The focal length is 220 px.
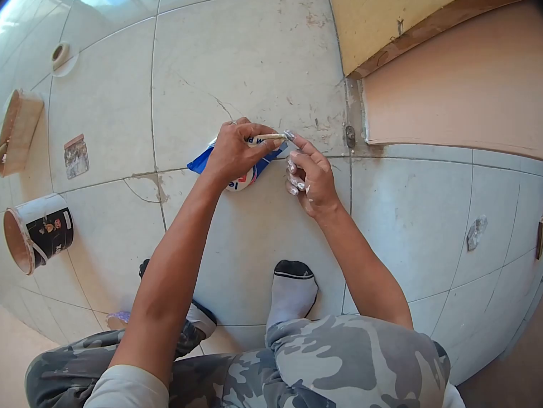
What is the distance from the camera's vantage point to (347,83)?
1.268ft

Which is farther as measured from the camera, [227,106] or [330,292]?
[330,292]

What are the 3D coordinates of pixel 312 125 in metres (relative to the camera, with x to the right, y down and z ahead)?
(0.079, -0.154, 0.410)

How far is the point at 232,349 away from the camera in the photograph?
0.525 m

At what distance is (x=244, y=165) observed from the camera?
34.2 centimetres

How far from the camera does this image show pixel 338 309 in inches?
19.87

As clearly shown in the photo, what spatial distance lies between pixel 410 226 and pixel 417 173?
130 millimetres

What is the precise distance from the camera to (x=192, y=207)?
31.7 centimetres

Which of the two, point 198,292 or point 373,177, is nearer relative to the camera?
point 373,177

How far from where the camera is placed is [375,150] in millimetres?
422

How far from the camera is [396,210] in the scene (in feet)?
1.477

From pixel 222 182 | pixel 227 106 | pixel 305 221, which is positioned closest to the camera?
pixel 222 182

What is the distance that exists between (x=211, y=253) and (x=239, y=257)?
6.3 centimetres

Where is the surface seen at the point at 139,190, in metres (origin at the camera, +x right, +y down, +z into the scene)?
(-0.291, -0.032, 0.424)

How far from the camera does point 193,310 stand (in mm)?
424

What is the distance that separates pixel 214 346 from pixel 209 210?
0.449m

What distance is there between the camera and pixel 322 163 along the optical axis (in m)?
0.361

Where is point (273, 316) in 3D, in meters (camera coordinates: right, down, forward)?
(0.005, 0.251, 0.449)

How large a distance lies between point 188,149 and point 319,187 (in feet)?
0.870

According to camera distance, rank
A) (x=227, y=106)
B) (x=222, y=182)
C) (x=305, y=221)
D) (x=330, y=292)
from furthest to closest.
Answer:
(x=330, y=292)
(x=305, y=221)
(x=227, y=106)
(x=222, y=182)

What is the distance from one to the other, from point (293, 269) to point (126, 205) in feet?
1.326

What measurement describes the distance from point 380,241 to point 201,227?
0.392 meters

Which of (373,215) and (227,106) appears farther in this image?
(373,215)
